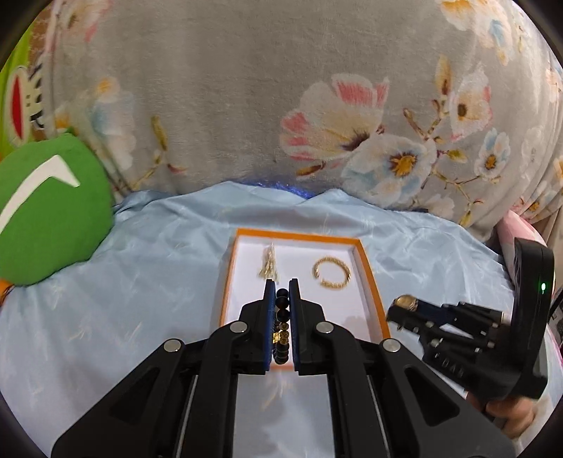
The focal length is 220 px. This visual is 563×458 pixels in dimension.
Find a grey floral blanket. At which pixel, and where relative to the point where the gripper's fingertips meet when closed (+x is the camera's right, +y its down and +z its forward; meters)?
[282, 106], offset (0.001, -0.229, 0.174)

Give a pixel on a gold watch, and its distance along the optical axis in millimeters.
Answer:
[405, 302], 185 millimeters

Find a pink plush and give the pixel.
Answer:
(517, 226)

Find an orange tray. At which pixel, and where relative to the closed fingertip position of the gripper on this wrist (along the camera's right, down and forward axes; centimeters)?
[370, 278], offset (13.3, 4.0, 16.8)

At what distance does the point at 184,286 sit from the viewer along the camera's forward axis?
0.880 feet

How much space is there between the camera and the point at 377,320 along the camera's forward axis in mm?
255

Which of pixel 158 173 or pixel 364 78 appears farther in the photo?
pixel 158 173

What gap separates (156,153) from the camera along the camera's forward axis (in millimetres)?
339

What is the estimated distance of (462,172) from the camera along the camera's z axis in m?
0.39

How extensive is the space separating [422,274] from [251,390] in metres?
0.36

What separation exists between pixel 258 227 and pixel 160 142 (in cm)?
23.7

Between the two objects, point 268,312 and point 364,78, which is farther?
point 364,78

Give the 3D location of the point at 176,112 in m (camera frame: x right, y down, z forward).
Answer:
(-0.173, -0.191, 0.289)

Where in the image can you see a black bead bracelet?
[282, 317]

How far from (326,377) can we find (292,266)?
173 millimetres

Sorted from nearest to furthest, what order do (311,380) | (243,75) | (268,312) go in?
(268,312), (311,380), (243,75)

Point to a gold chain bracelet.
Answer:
[331, 273]

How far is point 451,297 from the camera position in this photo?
0.31 m

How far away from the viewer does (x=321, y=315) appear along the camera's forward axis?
8.8 centimetres

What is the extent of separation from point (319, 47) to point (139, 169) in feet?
1.27

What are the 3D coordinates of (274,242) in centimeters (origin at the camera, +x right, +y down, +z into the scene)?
(-1.2, 2.1, 34.9)

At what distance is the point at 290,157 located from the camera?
1.239 feet

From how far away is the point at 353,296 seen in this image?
0.30 m
